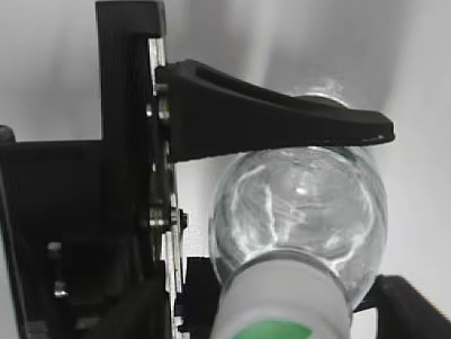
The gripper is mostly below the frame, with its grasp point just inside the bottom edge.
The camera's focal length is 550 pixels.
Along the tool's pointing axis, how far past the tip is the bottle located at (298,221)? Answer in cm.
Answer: around 4.1 cm
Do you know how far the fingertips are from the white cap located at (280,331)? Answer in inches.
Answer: around 0.4 in
